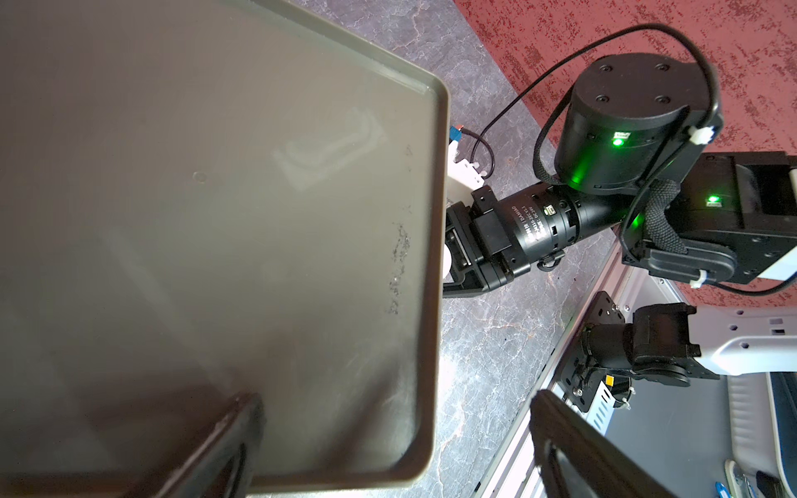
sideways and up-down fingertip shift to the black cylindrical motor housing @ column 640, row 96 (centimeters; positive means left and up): (-13.6, 8.8)
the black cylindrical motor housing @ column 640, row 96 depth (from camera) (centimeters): 15.5
